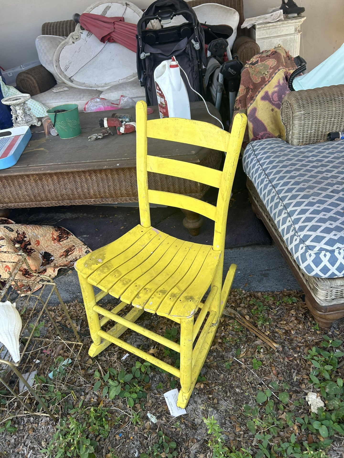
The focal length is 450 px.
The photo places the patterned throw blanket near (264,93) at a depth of 2.35 m.
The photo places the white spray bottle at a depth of 2.13 m.
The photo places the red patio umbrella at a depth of 3.77 m.
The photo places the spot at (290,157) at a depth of 2.03 m.
